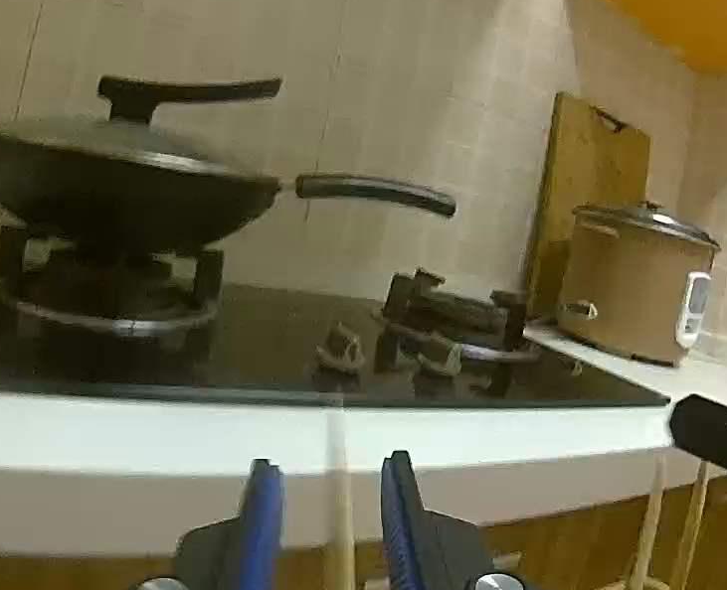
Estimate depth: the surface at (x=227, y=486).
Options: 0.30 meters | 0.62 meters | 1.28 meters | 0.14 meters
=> 0.30 meters
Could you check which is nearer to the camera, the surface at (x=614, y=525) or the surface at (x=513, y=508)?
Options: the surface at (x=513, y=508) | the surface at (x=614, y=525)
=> the surface at (x=513, y=508)
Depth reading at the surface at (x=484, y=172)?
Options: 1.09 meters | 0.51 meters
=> 1.09 meters
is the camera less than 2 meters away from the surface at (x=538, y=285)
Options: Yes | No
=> Yes
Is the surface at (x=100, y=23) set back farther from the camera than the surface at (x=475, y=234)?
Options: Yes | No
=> No
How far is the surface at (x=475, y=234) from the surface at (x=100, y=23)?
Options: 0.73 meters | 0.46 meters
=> 0.73 meters
